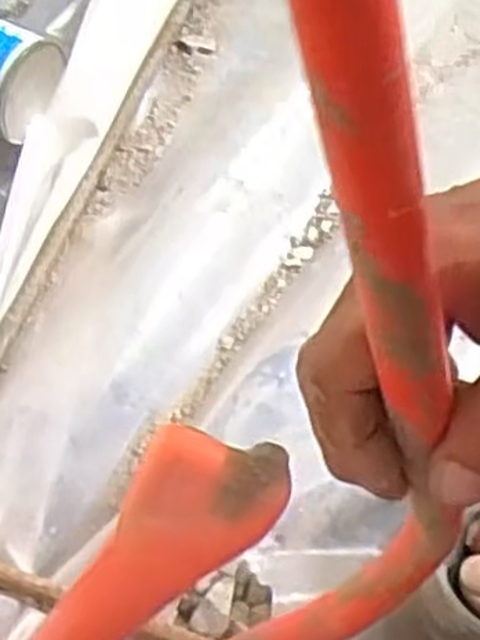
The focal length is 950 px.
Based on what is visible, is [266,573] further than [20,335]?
No

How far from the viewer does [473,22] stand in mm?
699

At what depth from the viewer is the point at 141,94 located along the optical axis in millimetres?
619

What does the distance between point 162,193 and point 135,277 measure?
0.197 feet

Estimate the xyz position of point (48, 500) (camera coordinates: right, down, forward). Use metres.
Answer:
(-0.097, 0.090, 0.489)

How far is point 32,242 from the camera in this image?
568 mm

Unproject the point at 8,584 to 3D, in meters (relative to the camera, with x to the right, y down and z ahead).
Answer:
(-0.110, 0.125, 0.463)

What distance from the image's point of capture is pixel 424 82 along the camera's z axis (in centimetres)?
66.4

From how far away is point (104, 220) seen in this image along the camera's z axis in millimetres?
582

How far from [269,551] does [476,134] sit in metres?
0.31

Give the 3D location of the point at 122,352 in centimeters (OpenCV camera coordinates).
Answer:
(-6.6, 1.8, 53.6)

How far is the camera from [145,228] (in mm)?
568

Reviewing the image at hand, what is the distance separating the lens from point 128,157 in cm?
60.9

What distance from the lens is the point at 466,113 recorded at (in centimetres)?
63.4

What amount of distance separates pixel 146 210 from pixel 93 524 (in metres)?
0.19

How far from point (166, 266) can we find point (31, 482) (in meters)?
0.14

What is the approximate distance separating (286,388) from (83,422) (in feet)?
0.36

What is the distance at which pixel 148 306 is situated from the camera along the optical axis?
21.47 inches

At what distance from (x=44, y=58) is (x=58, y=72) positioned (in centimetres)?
1.2
